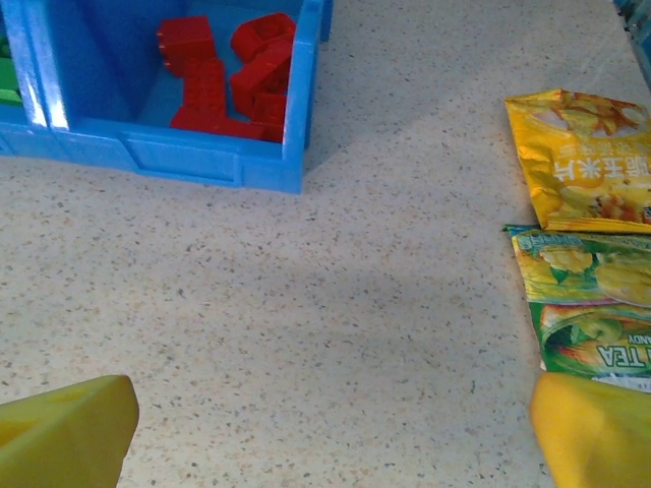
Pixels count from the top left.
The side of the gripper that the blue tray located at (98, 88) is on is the left.
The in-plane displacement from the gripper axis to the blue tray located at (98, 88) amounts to 14.9 cm to the left and 5.2 cm up.
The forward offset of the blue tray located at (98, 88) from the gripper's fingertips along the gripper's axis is 20.4 cm.
